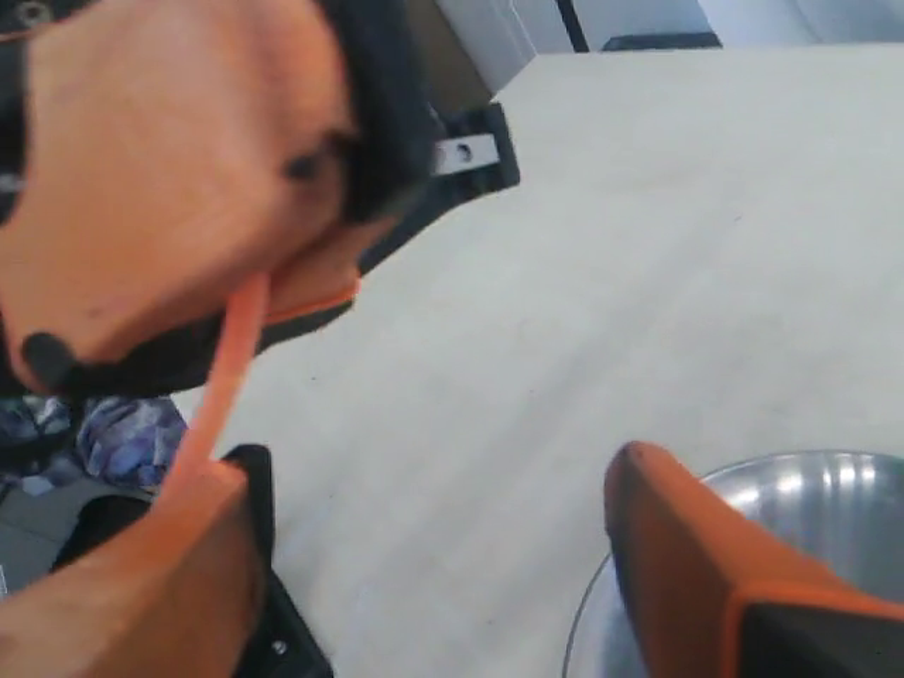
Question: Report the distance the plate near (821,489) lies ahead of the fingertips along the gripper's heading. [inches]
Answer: Roughly 9.1 in

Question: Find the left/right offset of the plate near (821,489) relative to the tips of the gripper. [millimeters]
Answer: Right 212 mm

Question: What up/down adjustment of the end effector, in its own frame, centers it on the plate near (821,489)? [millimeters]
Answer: Down 161 mm

